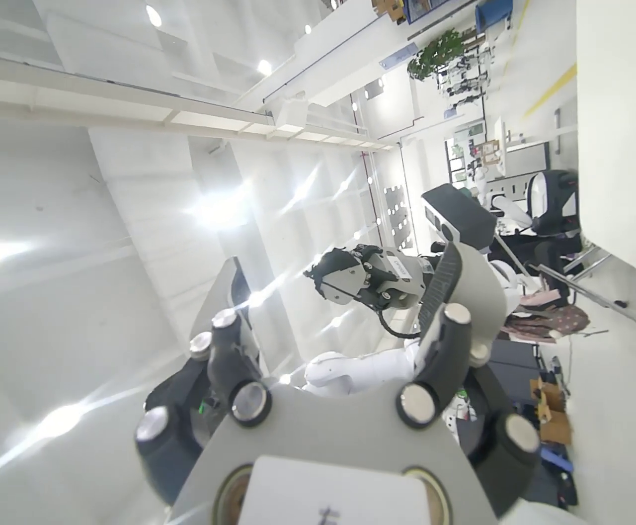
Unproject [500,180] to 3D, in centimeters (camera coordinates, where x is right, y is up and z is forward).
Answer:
(198.9, 79.5, 269.3)

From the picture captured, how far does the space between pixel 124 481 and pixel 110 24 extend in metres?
6.303

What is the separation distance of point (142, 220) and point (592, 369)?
6.279 m

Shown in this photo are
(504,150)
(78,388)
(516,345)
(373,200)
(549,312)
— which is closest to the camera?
(549,312)

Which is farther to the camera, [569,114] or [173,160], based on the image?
[173,160]

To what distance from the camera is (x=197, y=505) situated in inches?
1.63

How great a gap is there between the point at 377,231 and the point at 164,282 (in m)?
6.148

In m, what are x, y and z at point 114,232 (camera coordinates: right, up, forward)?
(-3.804, 0.216, 3.781)

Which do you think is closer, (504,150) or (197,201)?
(504,150)

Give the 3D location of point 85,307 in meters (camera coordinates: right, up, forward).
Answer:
(-4.044, -0.995, 3.562)

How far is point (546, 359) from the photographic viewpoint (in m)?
3.674

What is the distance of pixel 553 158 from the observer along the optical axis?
2586 millimetres

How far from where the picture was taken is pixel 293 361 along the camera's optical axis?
5.250 metres

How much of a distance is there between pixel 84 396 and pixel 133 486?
1563 mm

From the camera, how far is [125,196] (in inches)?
143.57

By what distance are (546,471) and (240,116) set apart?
25.498 feet

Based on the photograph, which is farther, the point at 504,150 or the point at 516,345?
the point at 516,345

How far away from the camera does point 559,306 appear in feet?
4.910

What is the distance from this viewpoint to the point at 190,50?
3768mm

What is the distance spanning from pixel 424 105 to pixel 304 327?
22.919ft

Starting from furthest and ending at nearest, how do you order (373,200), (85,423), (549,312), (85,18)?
(373,200) → (85,423) → (85,18) → (549,312)

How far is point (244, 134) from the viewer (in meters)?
4.644

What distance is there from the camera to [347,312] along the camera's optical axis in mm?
6523
